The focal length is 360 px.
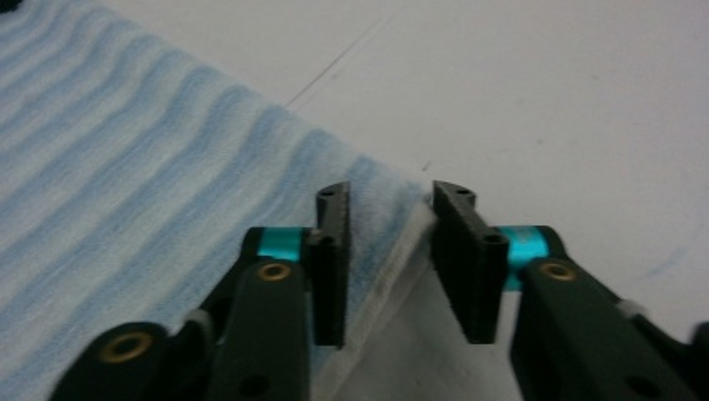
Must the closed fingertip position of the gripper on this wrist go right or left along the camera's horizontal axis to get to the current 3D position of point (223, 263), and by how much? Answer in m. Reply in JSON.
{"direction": "left", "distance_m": 0.043}

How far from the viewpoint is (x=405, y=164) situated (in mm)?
125

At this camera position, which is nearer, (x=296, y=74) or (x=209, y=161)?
(x=209, y=161)

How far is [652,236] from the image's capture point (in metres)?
0.10

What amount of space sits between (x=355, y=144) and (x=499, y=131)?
2.00 inches

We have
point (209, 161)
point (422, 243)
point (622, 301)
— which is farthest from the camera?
point (209, 161)

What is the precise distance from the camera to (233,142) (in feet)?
0.39

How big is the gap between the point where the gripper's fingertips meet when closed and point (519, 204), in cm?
4.3

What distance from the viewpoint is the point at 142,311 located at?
95 millimetres

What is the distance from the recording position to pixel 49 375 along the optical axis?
102mm

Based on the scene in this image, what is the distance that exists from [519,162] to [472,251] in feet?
0.21

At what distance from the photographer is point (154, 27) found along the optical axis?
0.18m

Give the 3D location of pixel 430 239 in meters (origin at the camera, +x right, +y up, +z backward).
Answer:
(0.020, -0.010, -0.094)

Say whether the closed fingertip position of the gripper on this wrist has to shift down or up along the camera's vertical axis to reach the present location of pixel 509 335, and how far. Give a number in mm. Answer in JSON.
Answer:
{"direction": "down", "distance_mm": 27}

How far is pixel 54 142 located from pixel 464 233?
16.3 cm

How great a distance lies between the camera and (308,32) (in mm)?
163

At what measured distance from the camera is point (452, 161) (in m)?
0.12

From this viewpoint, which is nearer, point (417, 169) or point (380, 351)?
point (380, 351)

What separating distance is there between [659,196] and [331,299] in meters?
0.11

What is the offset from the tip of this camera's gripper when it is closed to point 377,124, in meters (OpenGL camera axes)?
(0.000, 0.034, -0.022)

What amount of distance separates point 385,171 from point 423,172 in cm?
2.8

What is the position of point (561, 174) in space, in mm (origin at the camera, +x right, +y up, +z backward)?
(67, 8, -117)

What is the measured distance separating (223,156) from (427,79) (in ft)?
0.27

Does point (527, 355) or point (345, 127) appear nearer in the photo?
point (527, 355)

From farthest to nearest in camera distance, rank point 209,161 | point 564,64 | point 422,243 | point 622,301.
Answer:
point 564,64 → point 209,161 → point 422,243 → point 622,301

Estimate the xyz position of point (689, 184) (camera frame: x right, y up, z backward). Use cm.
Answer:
(10.4, 0.5, -11.2)

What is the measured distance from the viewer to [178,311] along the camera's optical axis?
0.304 feet
